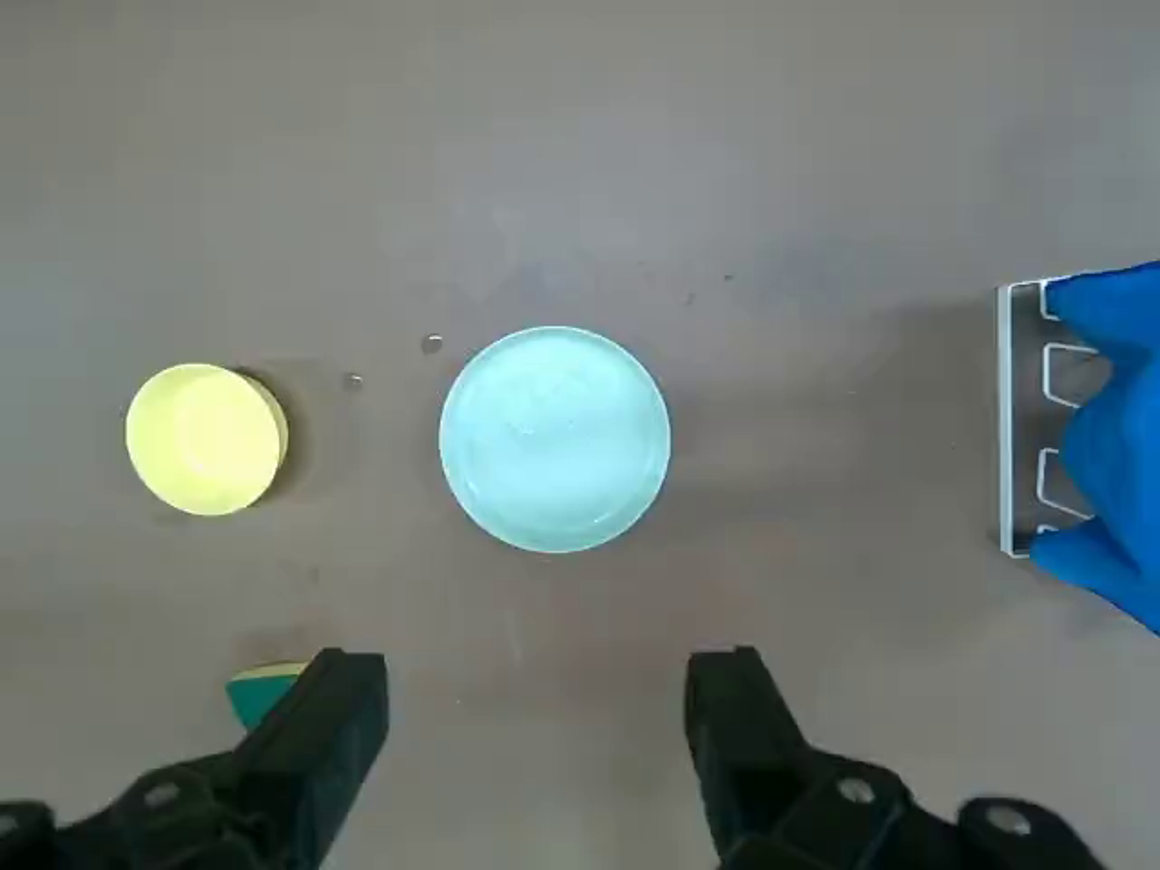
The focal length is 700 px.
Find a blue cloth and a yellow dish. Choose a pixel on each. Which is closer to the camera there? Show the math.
Blue cloth: at (1110, 557), depth ≈ 47.2 cm
Yellow dish: at (207, 434), depth ≈ 57.3 cm
Compare the depths: 47.2 < 57.3
Closer to the camera: blue cloth
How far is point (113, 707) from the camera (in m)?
0.628
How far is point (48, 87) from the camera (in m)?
0.531
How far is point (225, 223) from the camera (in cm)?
54.8
